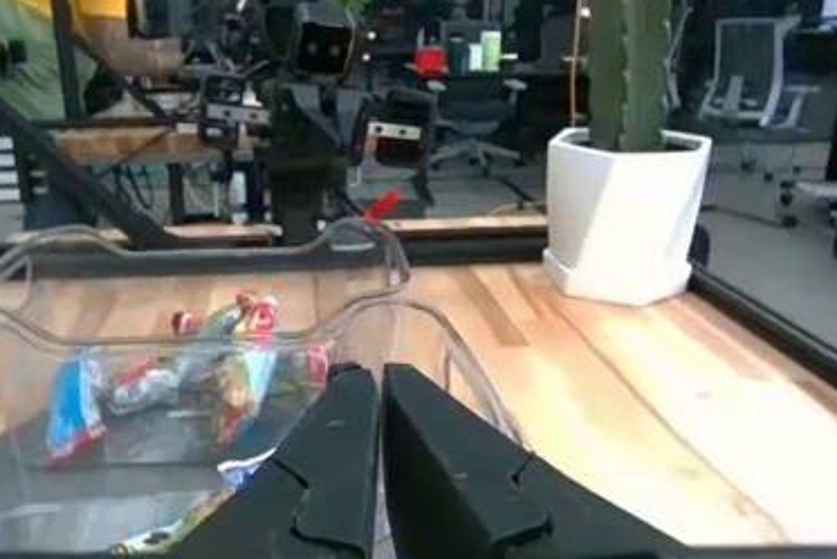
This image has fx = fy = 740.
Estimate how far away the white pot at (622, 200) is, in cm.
66.5
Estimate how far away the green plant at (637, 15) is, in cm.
59.4
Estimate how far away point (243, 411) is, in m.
0.434
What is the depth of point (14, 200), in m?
1.827
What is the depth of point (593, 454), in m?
0.430
